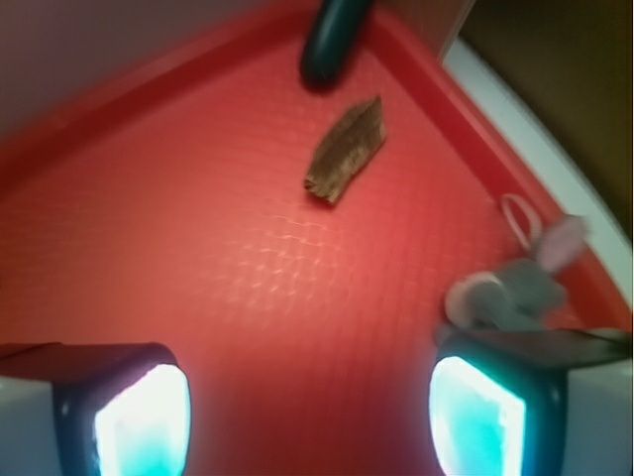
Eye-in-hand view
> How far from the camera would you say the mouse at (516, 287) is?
123mm
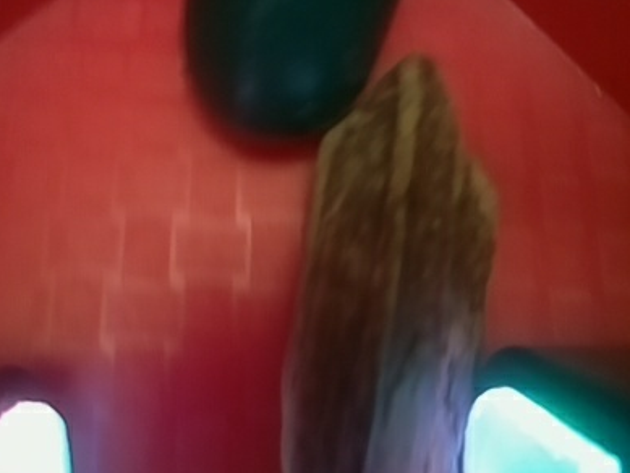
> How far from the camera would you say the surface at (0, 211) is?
61mm
